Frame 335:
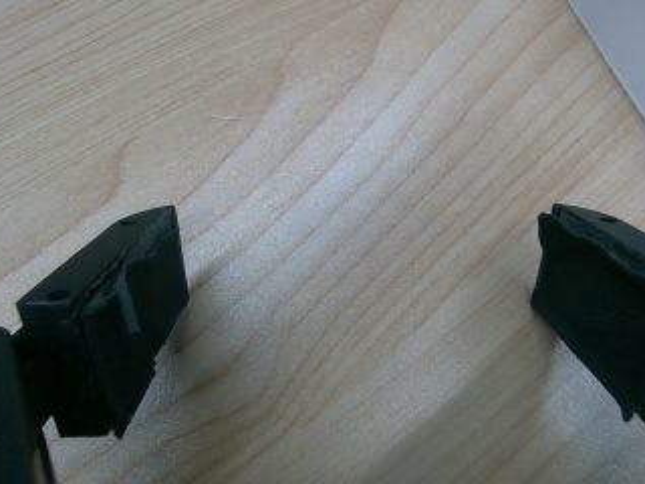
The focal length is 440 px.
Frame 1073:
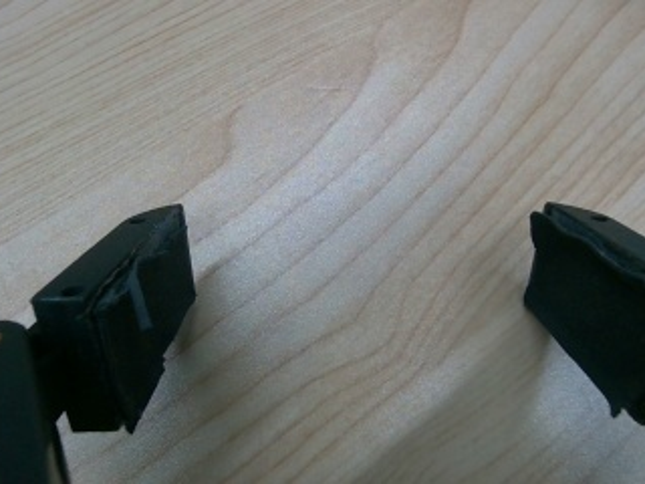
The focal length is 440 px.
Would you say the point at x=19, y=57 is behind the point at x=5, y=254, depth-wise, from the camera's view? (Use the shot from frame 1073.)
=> Yes
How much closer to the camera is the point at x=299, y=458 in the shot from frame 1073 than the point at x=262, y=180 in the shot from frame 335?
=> 0.025 meters
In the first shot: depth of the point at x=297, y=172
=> 0.113 meters
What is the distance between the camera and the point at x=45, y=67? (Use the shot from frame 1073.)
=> 0.128 meters
